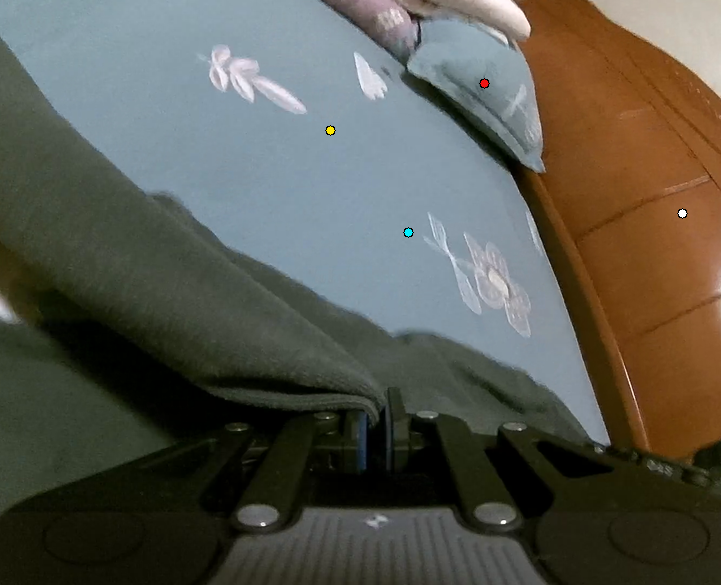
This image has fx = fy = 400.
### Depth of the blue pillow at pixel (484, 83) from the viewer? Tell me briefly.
70.9 centimeters or so.

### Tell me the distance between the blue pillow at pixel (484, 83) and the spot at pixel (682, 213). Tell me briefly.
49.2 centimeters

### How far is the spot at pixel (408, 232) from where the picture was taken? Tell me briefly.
Looks like 41.1 centimeters.

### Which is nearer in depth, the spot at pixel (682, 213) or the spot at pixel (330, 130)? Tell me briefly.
Going with the spot at pixel (330, 130).

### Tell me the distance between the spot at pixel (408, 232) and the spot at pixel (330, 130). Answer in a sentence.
It's about 13.4 centimeters.

